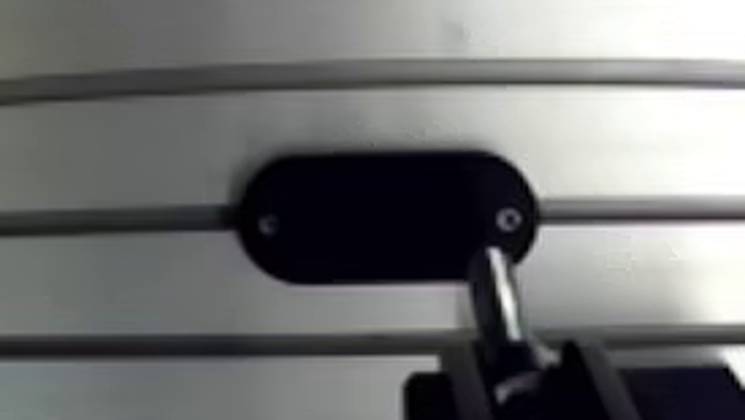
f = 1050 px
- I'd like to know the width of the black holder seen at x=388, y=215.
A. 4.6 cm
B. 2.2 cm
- A
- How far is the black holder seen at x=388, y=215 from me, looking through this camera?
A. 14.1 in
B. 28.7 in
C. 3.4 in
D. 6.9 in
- A
